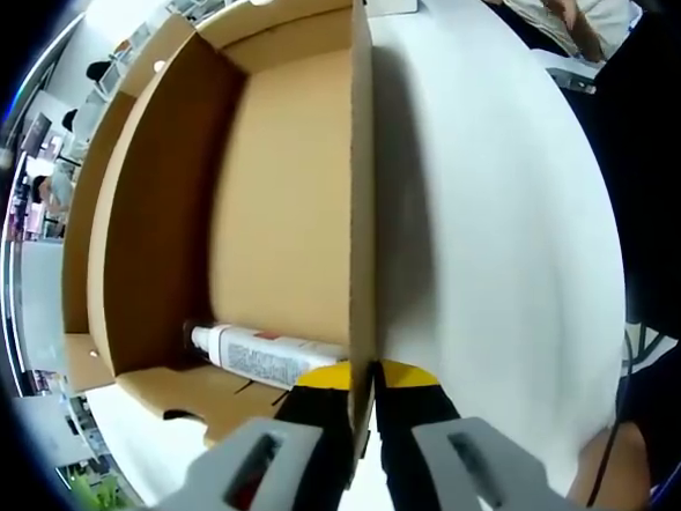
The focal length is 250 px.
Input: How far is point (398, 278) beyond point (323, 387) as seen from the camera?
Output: 0.07 m
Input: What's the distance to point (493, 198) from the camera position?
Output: 0.13 m
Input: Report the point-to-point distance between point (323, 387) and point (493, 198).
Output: 0.15 m
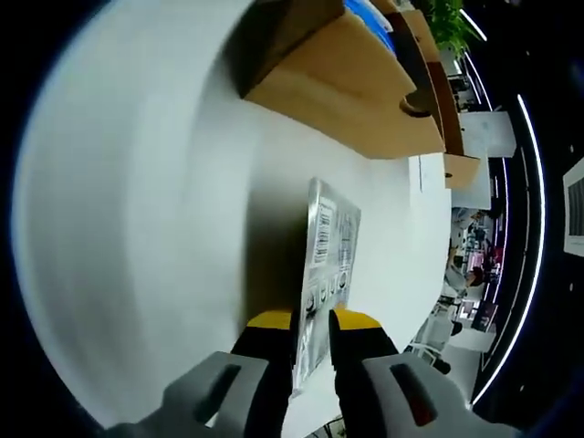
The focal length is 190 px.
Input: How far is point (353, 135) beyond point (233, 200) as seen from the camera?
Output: 0.04 m
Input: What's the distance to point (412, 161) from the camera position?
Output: 0.31 m
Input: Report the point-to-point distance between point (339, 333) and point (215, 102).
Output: 0.15 m
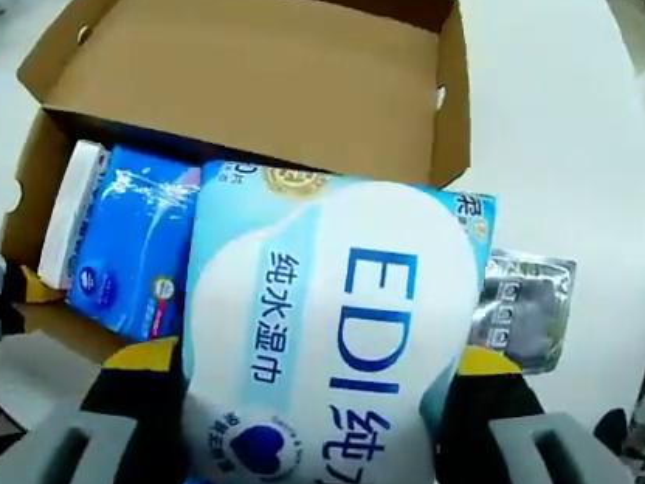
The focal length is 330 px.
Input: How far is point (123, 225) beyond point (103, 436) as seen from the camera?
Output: 0.14 m
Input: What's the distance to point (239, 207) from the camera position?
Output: 0.08 m
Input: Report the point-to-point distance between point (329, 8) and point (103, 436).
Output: 0.28 m
